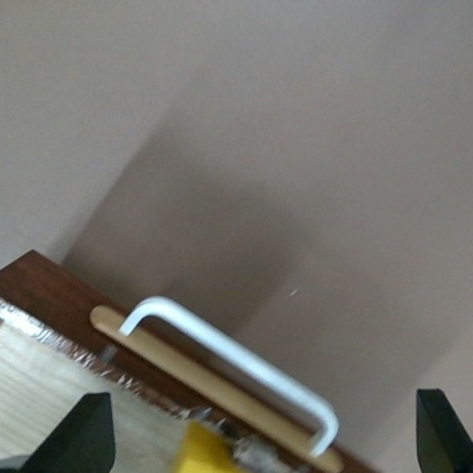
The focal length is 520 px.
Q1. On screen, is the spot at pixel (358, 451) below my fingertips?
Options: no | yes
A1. yes

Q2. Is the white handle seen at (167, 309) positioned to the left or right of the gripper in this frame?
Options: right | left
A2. left

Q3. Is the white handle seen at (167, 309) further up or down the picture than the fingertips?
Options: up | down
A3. up

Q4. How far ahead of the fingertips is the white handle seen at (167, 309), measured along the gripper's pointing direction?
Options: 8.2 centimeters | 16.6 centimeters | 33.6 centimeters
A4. 16.6 centimeters

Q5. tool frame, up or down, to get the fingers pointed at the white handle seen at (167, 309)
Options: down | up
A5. down

